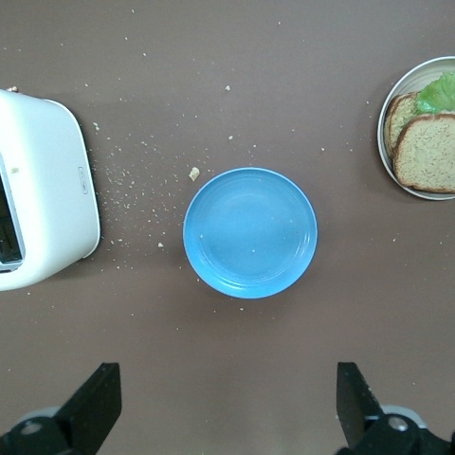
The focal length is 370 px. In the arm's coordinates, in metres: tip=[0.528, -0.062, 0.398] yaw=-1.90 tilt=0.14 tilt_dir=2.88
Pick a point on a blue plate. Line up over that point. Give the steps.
Blue plate: at (251, 227)
Where the gripper would land: (243, 212)
Gap right in the picture ≈ 0.011 m
Gap up in the picture ≈ -0.023 m
Picture right, in the arm's axes = (cos(yaw), sin(yaw)) = (cos(-1.90), sin(-1.90)) = (-0.323, -0.946)
Picture up, in the arm's axes = (-sin(yaw), cos(yaw)) = (0.946, -0.323)
Move = gap right × picture right + gap up × picture up = 0.011 × (-0.323, -0.946) + (-0.023) × (0.946, -0.323) = (-0.025, -0.003) m
Goal = tip + move = (0.528, -0.062) + (-0.025, -0.003) = (0.503, -0.065) m
Length of the move = √((-0.025)² + (-0.003)²) = 0.025 m
Lined up before the move (within 0.02 m)? 0.025 ≥ 0.02, so no
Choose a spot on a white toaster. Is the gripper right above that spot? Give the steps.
White toaster: at (24, 210)
Where the gripper would land: (243, 212)
Gap right in the picture ≈ -0.231 m
Gap up in the picture ≈ 0.035 m
Picture right, in the arm's axes = (cos(yaw), sin(yaw)) = (cos(-1.90), sin(-1.90)) = (-0.323, -0.946)
Picture up, in the arm's axes = (-sin(yaw), cos(yaw)) = (0.946, -0.323)
Move = gap right × picture right + gap up × picture up = -0.231 × (-0.323, -0.946) + 0.035 × (0.946, -0.323) = (0.108, 0.207) m
Goal = tip + move = (0.528, -0.062) + (0.108, 0.207) = (0.636, 0.145) m
Length of the move = √(0.108² + 0.207²) = 0.233 m
Lined up (within 0.02 m)? 0.233 ≥ 0.02, so no
